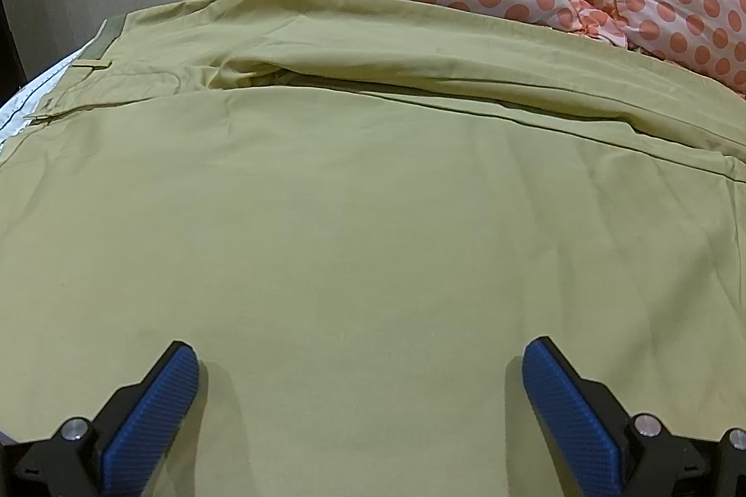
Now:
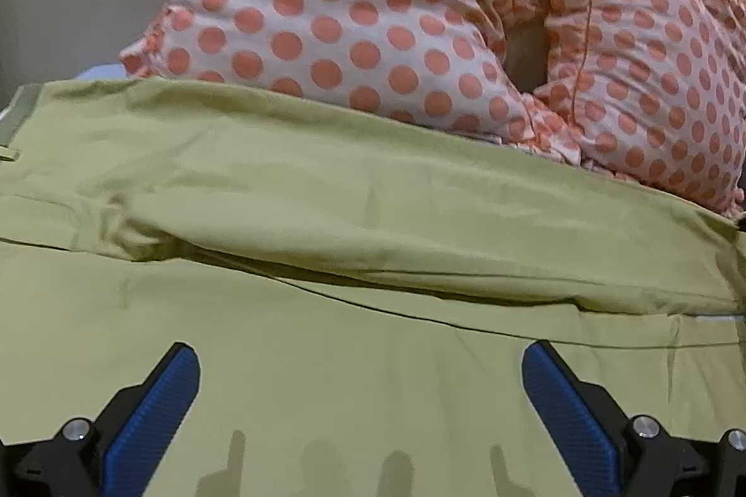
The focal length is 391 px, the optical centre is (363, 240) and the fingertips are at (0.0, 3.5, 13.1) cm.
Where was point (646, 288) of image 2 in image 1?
[696, 126]
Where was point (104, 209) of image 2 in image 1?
[203, 68]
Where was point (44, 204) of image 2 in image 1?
[145, 75]
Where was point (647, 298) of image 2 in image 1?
[699, 134]
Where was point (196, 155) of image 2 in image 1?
[281, 33]
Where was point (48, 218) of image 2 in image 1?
[150, 82]
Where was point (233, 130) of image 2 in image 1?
[309, 22]
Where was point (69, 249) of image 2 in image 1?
[173, 94]
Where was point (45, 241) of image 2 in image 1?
[149, 95]
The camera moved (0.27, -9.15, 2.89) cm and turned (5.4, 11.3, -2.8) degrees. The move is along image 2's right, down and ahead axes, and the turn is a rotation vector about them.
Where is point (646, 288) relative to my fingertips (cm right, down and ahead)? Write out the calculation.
Same point in image 1: (696, 126)
Lens distortion: too large to triangulate
Depth by eye ≈ 23.7 cm
Right of the camera ≈ 21.4 cm
Down from the camera ≈ 3.6 cm
Offset = (right, down, depth) - fingertips = (21.4, 3.6, 23.7) - (0.0, 3.5, 13.1) = (21.4, 0.1, 10.6) cm
Would closing now pinch that exact spot? no
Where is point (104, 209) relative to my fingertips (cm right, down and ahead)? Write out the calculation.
Same point in image 1: (203, 68)
Lens distortion: too large to triangulate
Depth by eye ≈ 20.7 cm
Right of the camera ≈ -16.4 cm
Down from the camera ≈ -2.0 cm
Offset = (right, down, depth) - fingertips = (-16.4, -2.0, 20.7) - (0.0, 3.5, 13.1) = (-16.4, -5.5, 7.6) cm
Would closing now pinch that exact spot? no
